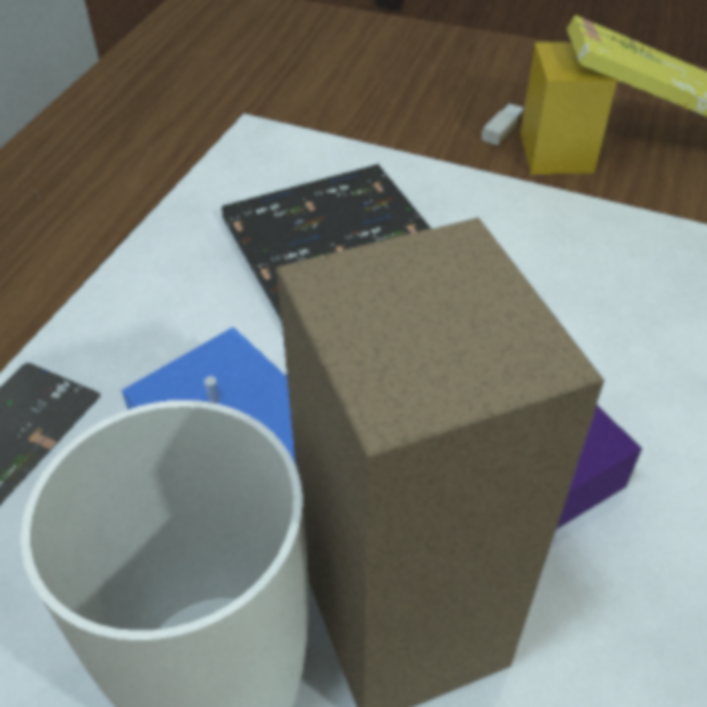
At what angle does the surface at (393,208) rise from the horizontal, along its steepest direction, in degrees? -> ~0 degrees.
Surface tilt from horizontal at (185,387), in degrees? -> ~0 degrees.
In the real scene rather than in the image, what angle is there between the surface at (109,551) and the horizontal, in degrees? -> ~88 degrees.
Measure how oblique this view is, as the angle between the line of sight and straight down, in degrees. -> ~43 degrees.
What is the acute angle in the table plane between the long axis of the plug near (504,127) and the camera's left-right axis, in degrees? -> ~57 degrees.
